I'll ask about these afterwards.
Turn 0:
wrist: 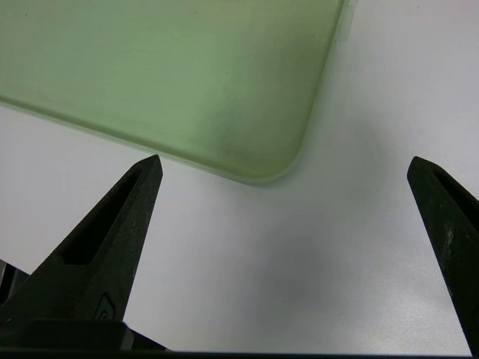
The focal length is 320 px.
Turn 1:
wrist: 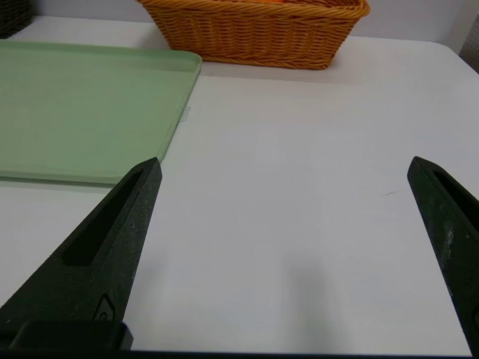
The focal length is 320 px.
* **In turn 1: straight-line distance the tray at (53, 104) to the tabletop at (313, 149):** 27.9cm.
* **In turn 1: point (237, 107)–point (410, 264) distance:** 23.7cm.
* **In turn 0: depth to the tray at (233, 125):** 23.9cm.
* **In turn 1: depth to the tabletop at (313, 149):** 31.0cm.
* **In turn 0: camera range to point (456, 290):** 8.1cm.
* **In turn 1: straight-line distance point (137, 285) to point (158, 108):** 21.2cm.
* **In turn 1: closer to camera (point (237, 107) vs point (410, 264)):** Point (410, 264).
